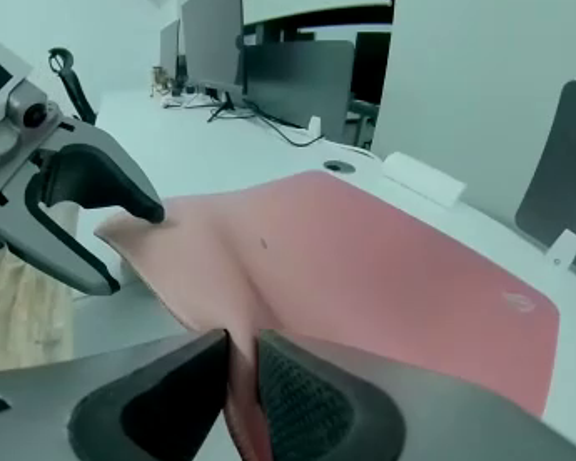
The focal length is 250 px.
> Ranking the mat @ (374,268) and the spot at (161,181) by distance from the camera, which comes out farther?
spot at (161,181)
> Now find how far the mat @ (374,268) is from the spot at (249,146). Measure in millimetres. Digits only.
443
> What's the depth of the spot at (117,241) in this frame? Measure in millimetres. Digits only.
173
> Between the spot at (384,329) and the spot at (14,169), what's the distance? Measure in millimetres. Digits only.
300
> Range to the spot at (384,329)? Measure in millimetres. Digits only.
208
